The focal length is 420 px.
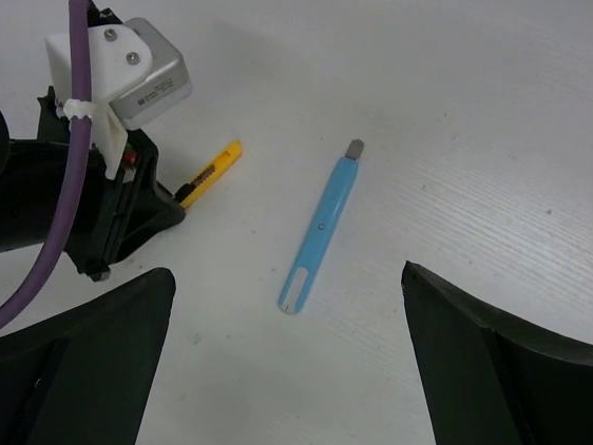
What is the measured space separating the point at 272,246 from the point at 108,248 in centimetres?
12.0

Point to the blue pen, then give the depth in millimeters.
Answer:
[323,226], 315 millimeters

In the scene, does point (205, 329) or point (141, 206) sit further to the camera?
point (205, 329)

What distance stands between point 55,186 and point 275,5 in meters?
0.248

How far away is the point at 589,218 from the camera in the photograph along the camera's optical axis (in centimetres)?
28.1

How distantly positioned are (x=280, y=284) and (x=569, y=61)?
0.888 feet

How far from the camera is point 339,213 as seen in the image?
316 millimetres

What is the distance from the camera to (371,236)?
1.027 ft

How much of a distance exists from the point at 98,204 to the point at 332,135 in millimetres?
182

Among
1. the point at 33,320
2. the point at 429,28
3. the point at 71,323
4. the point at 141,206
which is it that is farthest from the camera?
the point at 33,320

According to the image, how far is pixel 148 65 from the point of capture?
0.606ft

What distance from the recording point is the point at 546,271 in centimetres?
28.2

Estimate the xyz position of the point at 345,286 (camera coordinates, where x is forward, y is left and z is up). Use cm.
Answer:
(31.2, -3.7, -4.8)

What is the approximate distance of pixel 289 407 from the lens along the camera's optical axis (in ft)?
1.009

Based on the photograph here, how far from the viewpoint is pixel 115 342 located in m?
0.104

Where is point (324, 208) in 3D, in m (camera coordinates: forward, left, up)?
(0.317, -0.021, 0.011)

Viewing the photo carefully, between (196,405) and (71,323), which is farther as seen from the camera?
(196,405)

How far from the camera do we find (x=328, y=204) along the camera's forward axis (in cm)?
31.7
